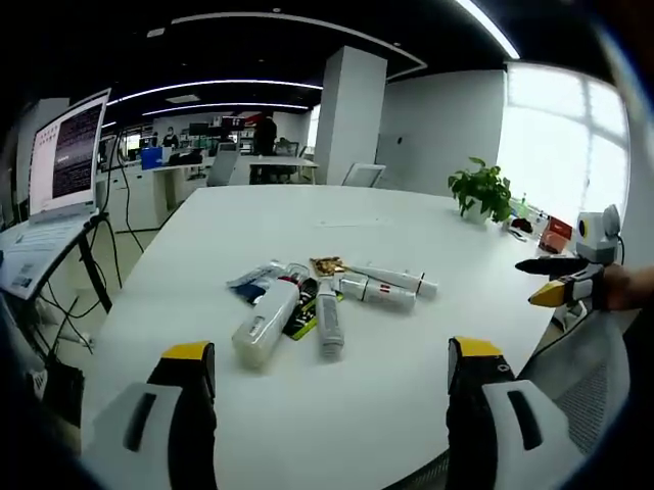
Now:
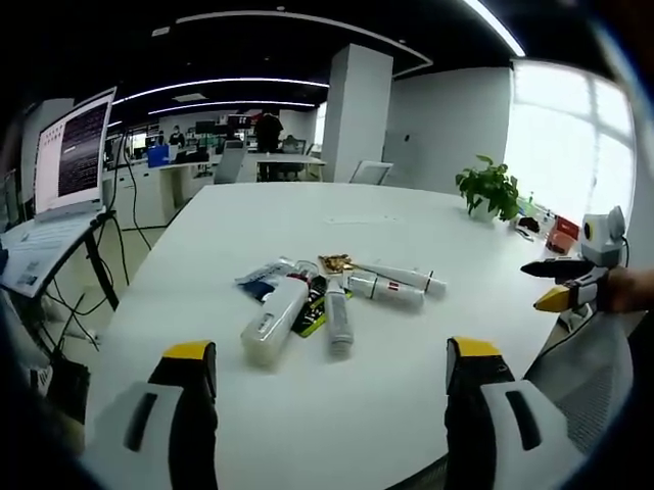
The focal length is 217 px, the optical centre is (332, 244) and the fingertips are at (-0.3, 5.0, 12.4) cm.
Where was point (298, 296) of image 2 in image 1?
[289, 298]
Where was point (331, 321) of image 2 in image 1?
[322, 323]
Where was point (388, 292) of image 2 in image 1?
[380, 294]
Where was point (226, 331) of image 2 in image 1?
[218, 333]
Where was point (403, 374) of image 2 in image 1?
[395, 375]
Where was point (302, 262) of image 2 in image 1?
[293, 265]
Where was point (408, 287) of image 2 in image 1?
[399, 289]
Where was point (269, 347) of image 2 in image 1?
[260, 350]
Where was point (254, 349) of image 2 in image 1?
[246, 352]
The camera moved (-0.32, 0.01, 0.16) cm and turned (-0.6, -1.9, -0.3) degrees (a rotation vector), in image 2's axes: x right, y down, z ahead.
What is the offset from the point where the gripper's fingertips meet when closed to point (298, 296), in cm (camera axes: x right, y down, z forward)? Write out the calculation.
Same point in image 1: (289, 298)
Lens distortion: small
With the camera's turn undone = (289, 298) rotated by (0.6, 1.9, 0.3) degrees = (296, 295)
Parallax in x = 296 - 298 = -2 px, too small to triangulate
Estimated depth ~ 27.7 cm
Right of the camera = (x - centre x) * depth / focal length = (298 - 332) * 27.7 / 217 = -4.3 cm
Down from the camera = (y - centre y) * depth / focal length = (296 - 244) * 27.7 / 217 = 6.6 cm
From the fingertips = (right, down, depth) - fingertips = (-4.3, 6.6, 27.7) - (-0.3, 5.0, 12.4) = (-4.0, 1.6, 15.3) cm
If I closed now, would that point be between the fingertips? no
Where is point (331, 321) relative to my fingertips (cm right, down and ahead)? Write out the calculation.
Same point in image 1: (322, 323)
Lens distortion: small
With the camera's turn undone = (322, 323) rotated by (0.6, 1.9, 0.3) degrees = (329, 320)
Parallax in x = 329 - 331 = -2 px, too small to triangulate
Estimated depth ~ 25.3 cm
Right of the camera ~ -0.1 cm
Down from the camera ~ 9.3 cm
From the fingertips = (right, down, depth) - fingertips = (-0.1, 9.3, 25.3) - (-0.3, 5.0, 12.4) = (0.2, 4.3, 12.9) cm
If I closed now, would that point be between the fingertips? no
